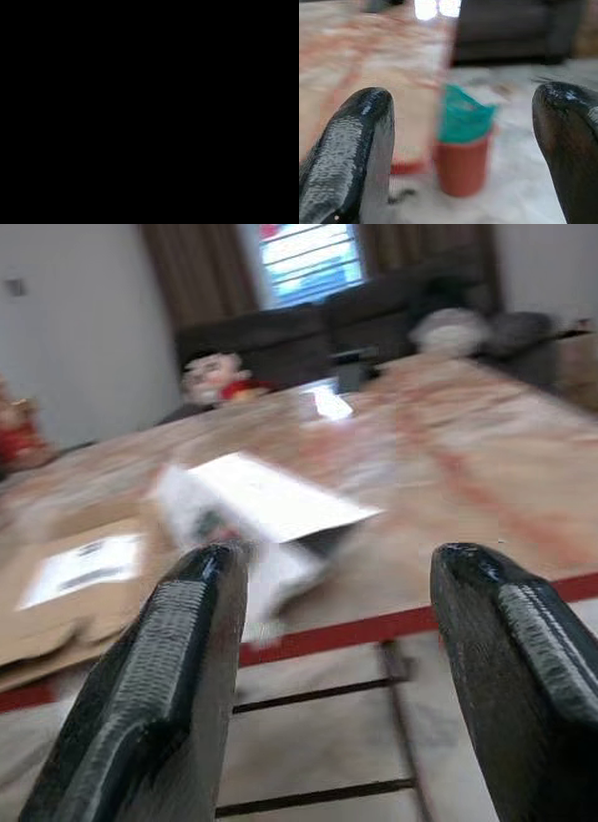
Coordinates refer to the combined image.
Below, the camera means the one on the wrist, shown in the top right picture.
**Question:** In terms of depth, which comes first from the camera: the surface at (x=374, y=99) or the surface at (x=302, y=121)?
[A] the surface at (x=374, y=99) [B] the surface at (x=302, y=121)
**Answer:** A

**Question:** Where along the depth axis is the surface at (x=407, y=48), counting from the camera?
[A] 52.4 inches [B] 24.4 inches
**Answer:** B

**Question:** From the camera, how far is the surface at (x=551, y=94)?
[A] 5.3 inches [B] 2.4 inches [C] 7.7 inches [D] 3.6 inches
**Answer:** D

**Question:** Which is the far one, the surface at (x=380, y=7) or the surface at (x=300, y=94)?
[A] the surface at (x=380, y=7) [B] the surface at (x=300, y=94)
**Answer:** A

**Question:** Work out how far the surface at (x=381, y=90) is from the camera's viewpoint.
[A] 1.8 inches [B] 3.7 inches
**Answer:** B

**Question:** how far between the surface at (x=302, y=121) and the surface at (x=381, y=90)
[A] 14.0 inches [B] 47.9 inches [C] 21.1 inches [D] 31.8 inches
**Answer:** A

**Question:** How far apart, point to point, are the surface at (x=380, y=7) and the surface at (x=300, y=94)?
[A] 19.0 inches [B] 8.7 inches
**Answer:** A

